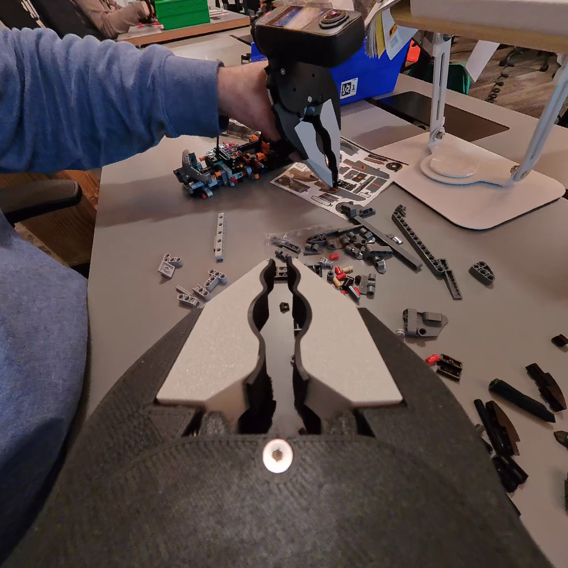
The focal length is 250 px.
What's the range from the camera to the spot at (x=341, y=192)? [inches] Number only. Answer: 14.3
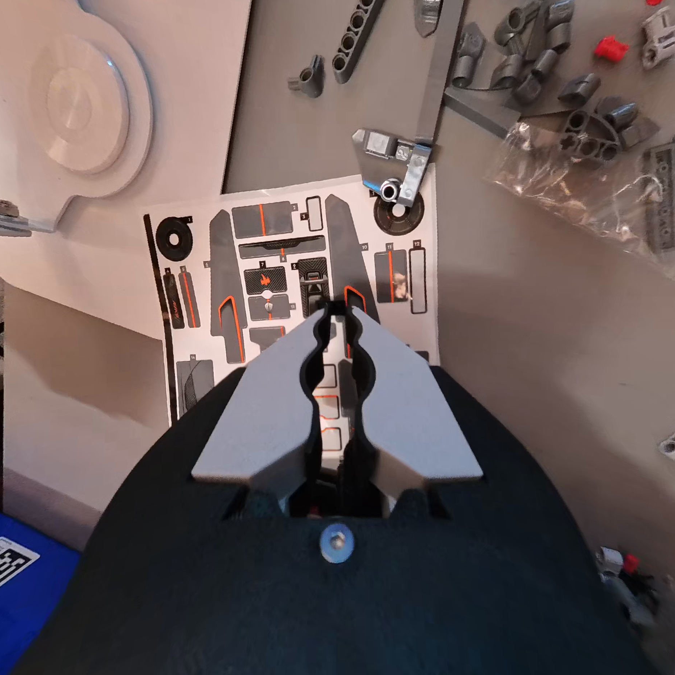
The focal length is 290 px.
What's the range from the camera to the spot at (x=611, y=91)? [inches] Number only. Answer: 4.6
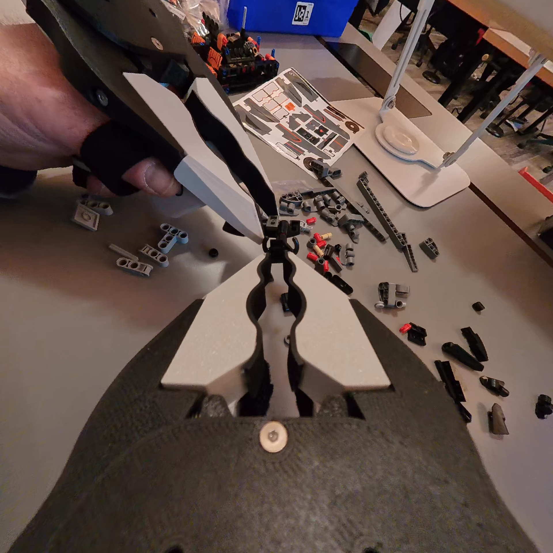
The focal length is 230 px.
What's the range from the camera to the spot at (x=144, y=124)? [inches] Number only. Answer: 4.1
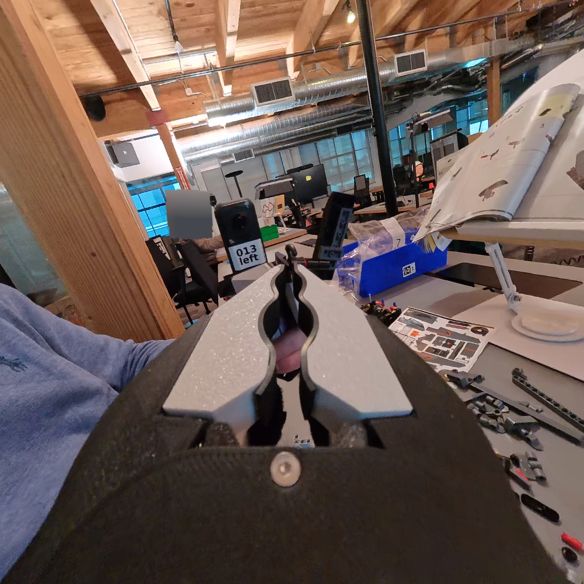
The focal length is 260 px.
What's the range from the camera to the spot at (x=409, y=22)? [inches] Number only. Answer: 183.9
